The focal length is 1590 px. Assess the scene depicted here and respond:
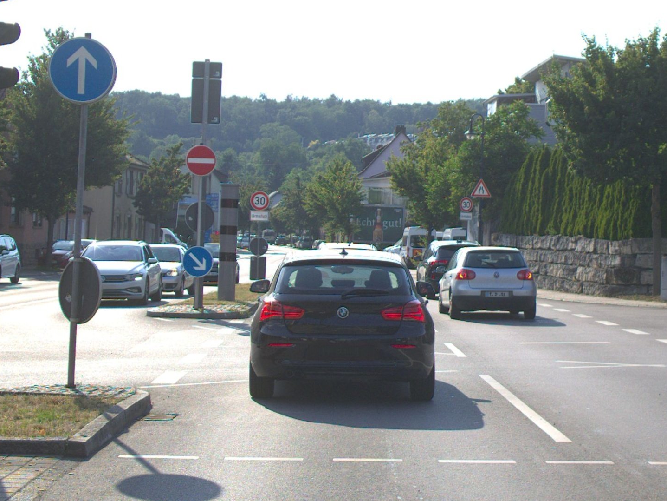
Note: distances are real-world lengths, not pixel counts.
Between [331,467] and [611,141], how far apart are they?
33.8m

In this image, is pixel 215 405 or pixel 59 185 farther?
pixel 59 185

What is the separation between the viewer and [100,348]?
22.0 meters

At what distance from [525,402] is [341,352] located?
2009 mm

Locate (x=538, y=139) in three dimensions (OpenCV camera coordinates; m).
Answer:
(8.68, -4.68, 67.25)

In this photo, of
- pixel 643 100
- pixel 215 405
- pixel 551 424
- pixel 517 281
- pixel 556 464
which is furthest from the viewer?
pixel 643 100

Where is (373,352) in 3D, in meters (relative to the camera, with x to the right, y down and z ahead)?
(0.36, 0.91, 14.26)

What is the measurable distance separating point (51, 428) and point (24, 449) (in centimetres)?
77

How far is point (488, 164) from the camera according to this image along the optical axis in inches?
2600

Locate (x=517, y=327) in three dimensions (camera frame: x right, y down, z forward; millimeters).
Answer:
(3270, 1366, 28178)

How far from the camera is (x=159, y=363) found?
19.2 metres

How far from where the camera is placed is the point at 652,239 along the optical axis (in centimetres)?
4656

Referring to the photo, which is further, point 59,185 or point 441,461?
point 59,185

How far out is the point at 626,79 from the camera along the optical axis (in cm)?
4346

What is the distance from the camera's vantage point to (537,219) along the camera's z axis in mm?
61034

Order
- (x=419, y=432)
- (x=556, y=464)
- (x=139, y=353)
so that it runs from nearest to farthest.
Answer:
1. (x=556, y=464)
2. (x=419, y=432)
3. (x=139, y=353)

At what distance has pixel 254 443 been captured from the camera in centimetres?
1194

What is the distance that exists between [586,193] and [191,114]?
85.0 feet

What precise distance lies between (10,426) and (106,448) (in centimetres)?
92

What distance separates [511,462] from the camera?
1090cm

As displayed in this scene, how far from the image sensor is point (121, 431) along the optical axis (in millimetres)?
11839

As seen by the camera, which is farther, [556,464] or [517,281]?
[517,281]

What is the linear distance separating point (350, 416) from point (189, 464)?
133 inches
